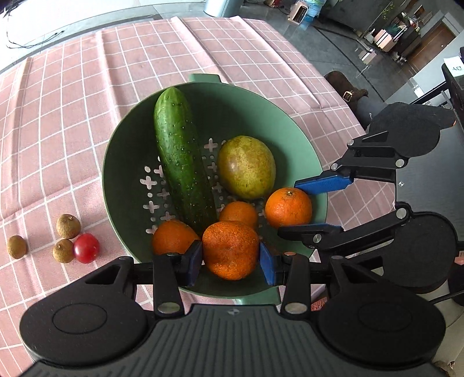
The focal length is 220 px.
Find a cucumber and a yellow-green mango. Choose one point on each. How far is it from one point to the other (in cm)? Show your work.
Cucumber: pixel (181, 156), depth ≈ 17.4 cm
Yellow-green mango: pixel (246, 166), depth ≈ 20.2 cm
Offset across the image ≈ 5.6 cm
Depth offset = 20.2 - 17.4 = 2.8 cm
Total distance = sqrt(offset across the image^2 + depth offset^2) = sqrt(5.6^2 + 2.8^2) = 6.3 cm
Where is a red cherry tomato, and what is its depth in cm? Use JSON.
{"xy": [86, 247], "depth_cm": 16.4}
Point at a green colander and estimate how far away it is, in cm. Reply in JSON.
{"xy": [293, 136], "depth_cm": 21.9}
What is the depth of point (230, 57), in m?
0.348
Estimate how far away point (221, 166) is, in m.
0.215
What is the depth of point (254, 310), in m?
0.057
